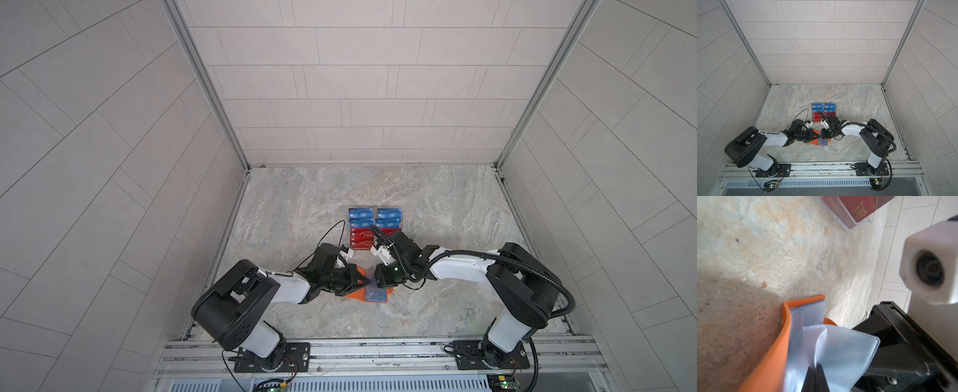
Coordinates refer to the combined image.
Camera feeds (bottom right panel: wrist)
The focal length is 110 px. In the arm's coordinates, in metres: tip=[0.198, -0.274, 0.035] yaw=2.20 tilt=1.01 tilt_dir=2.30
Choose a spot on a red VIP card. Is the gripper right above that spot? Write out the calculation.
Red VIP card: at (857, 206)
Where the gripper would land: (786, 356)
Offset right in the picture ~ 0.096 m
Offset up in the picture ~ 0.128 m
Picture right, in the arm's axes = (cos(yaw), sin(yaw)) = (cos(2.20), sin(2.20)) = (-0.589, 0.808)
Picture up, in the arm's axes = (-sin(yaw), cos(yaw)) = (-0.808, -0.589)
Move = offset right * picture right + offset up * picture up = 0.096 * (-0.589, 0.808) + 0.128 * (-0.808, -0.589) = (-0.160, 0.002) m
New position = tip + move = (0.198, -0.274) + (-0.160, 0.002) = (0.038, -0.272) m
Length of the move = sqrt((-0.160)**2 + 0.002**2) = 0.160 m
Lined up (within 0.02 m)? 0.160 >= 0.02, so no
